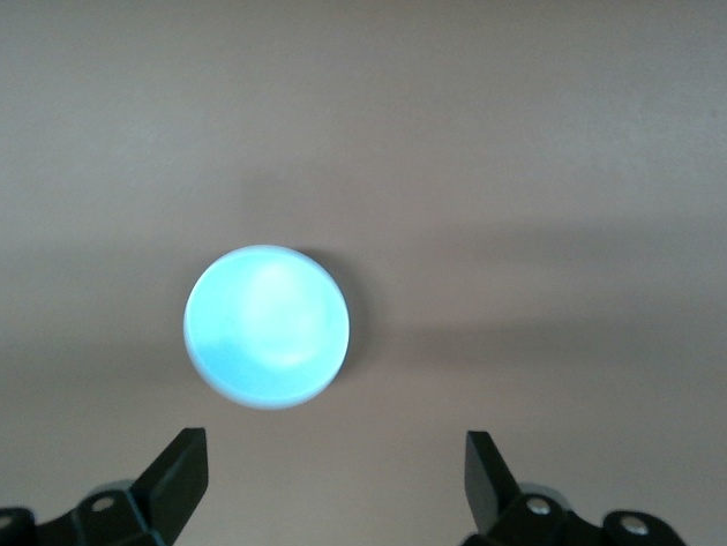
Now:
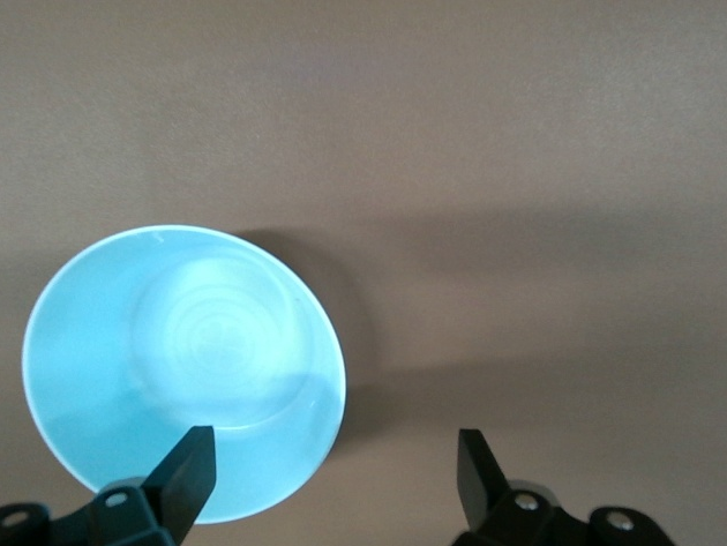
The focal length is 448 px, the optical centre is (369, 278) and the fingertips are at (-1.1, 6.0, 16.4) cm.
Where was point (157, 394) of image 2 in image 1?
[239, 337]
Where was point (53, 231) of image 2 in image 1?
[189, 246]
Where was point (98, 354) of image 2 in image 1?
[214, 315]
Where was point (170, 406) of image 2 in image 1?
[245, 344]
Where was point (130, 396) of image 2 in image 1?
[226, 338]
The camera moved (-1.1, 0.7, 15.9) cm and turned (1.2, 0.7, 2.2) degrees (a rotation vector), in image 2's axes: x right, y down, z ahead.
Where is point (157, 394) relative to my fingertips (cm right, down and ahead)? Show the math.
Same point in image 1: (239, 337)
Lens distortion: small
Without the rotation = (239, 337) rotated by (-1.2, -0.7, -2.2) degrees = (235, 352)
Shift in x = 235 - 157 = 78 px
Pixels from centre = 235 - 369 = -134 px
Depth = (focal length * move right - pixels from centre * move ahead) / shift = (448 * (-1.1) - (-134) * 15.9) / 78 = (-492.8 - (-2130.6)) / 78 = 1637.8 / 78 = 21.0 cm
Right of the camera = (x - centre x) * depth / focal length = (157 - 369) * 21.0 / 448 = -9.9 cm
Down from the camera = (y - centre y) * depth / focal length = (394 - 278) * 21.0 / 448 = 5.4 cm
Offset = (right, down, depth) - fingertips = (-9.9, 5.4, 21.0) - (-1.1, 6.0, 16.4) = (-8.8, -0.6, 4.6) cm
Between the fingers? no
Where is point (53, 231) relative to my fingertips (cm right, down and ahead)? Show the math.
Same point in image 1: (189, 246)
Lens distortion: small
Without the rotation = (189, 246) rotated by (-1.2, -0.7, -2.2) degrees = (182, 262)
Shift in x = 182 - 53 = 129 px
Pixels from centre = 182 - 369 = -187 px
Depth = (focal length * move right - pixels from centre * move ahead) / shift = (448 * (-1.1) - (-187) * 15.9) / 129 = (-492.8 - (-2973.3)) / 129 = 2480.5 / 129 = 19.2 cm
Right of the camera ~ -13.7 cm
Down from the camera ~ -2.1 cm
Offset = (right, down, depth) - fingertips = (-13.7, -2.1, 19.2) - (-1.1, 6.0, 16.4) = (-12.6, -8.1, 2.8) cm
Between the fingers? no
